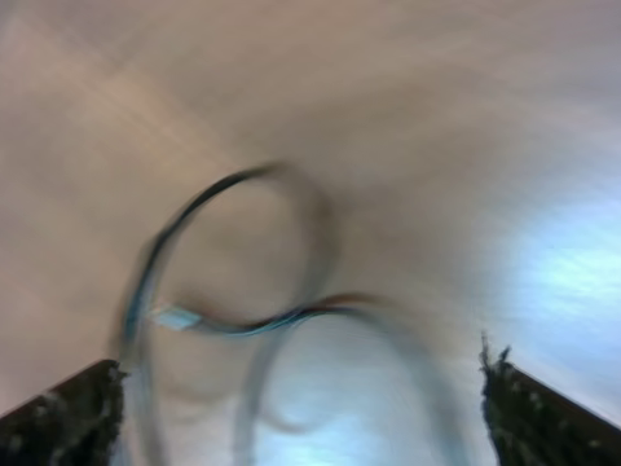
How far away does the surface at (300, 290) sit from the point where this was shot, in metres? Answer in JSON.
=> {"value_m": 0.270}
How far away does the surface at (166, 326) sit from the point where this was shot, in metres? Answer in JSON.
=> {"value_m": 0.302}
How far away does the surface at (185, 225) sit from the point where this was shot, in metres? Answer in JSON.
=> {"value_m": 0.295}
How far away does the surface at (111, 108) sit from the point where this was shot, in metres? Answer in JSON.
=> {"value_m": 0.312}
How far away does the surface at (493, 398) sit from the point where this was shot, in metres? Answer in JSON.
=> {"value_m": 0.093}
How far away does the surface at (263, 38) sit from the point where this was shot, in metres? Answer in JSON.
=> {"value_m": 0.274}
